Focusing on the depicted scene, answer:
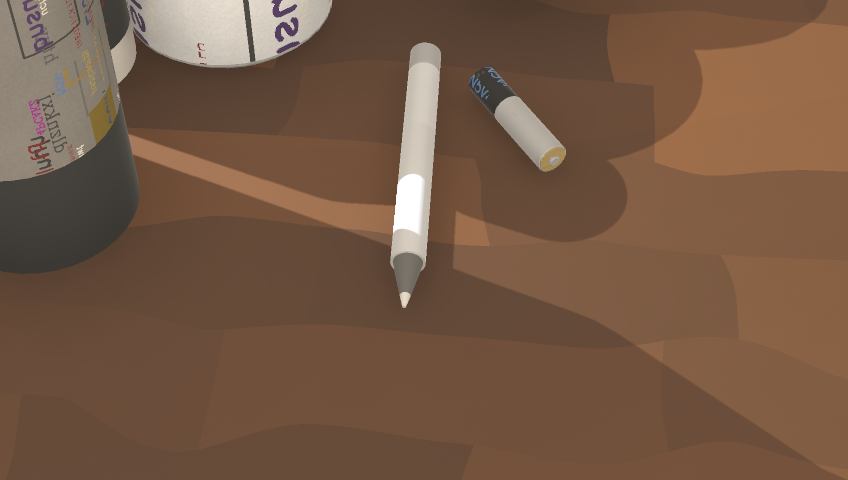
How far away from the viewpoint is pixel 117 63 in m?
0.47

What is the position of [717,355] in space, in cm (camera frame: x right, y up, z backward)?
(8.4, -3.3, -40.2)

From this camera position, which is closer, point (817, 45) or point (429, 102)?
point (429, 102)

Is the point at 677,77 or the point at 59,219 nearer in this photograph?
the point at 59,219

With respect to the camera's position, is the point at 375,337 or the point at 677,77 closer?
the point at 375,337

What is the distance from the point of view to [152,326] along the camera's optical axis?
40.8 cm

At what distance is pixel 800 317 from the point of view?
1.348 feet

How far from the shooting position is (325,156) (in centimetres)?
45.5

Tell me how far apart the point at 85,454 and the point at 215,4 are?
15.8 cm

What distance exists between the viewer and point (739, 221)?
43.6 centimetres

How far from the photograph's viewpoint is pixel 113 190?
0.42 metres

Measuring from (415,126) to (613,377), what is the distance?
10.8 centimetres

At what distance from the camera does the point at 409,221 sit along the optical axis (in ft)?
1.38

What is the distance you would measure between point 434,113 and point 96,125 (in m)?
0.11

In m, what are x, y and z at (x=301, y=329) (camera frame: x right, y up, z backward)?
(-0.036, -0.026, -0.408)

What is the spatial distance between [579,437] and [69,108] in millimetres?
167

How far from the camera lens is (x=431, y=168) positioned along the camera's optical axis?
442 mm
